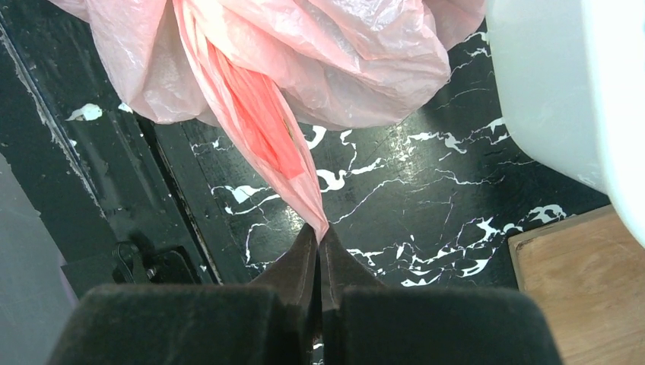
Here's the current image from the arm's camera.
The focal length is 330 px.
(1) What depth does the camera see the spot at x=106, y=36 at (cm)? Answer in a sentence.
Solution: I'd estimate 12.2 centimetres.
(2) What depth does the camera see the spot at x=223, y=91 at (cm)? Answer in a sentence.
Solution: I'd estimate 11.7 centimetres.
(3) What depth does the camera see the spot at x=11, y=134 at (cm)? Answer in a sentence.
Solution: I'd estimate 26.6 centimetres.
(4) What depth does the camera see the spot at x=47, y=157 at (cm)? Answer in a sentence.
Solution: I'd estimate 27.0 centimetres.
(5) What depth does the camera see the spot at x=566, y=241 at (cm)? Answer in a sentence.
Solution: I'd estimate 27.2 centimetres.
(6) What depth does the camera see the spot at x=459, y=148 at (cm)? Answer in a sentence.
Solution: I'd estimate 26.4 centimetres.
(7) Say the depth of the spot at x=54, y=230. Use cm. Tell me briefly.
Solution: 28.9 centimetres.
